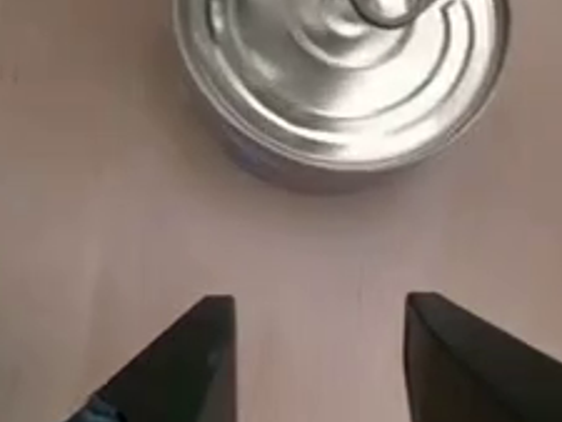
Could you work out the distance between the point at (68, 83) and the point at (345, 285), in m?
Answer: About 0.098 m.
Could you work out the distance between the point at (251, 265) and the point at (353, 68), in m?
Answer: About 0.064 m.
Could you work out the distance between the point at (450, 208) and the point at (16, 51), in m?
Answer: About 0.135 m.
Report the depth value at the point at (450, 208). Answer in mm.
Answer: About 243 mm from the camera.
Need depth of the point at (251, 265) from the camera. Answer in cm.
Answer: Close to 23.1 cm.
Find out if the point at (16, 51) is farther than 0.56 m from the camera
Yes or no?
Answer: No.
